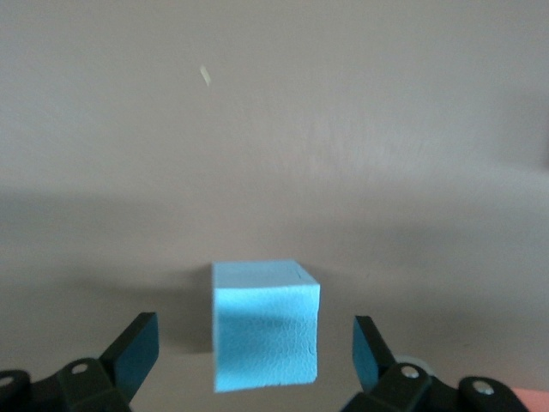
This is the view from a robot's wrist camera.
[request] Camera-wise, the point at (85, 376) or the light sky-blue matte cube located at (266, 324), which is closer?
A: the light sky-blue matte cube located at (266, 324)
B: the point at (85, 376)
[reply] B
[request] Please report the distance between the lens and the point at (317, 91).
A: 4.2 inches
B: 9.3 inches
C: 1.9 inches
D: 0.9 inches
[reply] B
[request] How far from the camera would you say the point at (320, 313) is?
A: 16.1 inches
B: 26.3 inches
C: 9.8 inches
D: 42.9 inches
[reply] C
[request] If I drew a straight line from the point at (320, 313) to the light sky-blue matte cube located at (266, 324), how long would it be?
A: 3.5 inches
B: 5.5 inches
[reply] A
[request] how far apart the point at (317, 91) and the point at (85, 376)
A: 8.3 inches
B: 16.5 inches
[reply] A
[request] what is distance of the point at (343, 84) to the camera
A: 9.4 inches
B: 5.0 inches
[reply] A
[request] The point at (343, 84) and the point at (327, 343): distance?
A: 7.6 inches
B: 3.7 inches
C: 15.8 inches
[reply] A
